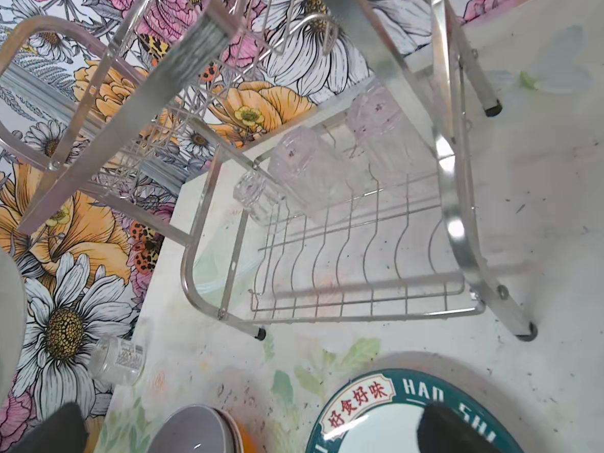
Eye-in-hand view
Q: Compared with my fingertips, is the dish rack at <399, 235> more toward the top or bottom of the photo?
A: The dish rack at <399, 235> is nearer the top of the photo than the fingertips.
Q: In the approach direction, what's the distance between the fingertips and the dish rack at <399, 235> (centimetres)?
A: About 29.1 cm, forward only.
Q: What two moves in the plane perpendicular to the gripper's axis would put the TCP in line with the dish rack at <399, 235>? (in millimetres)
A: You'd move 177 mm to the right and 104 mm down.
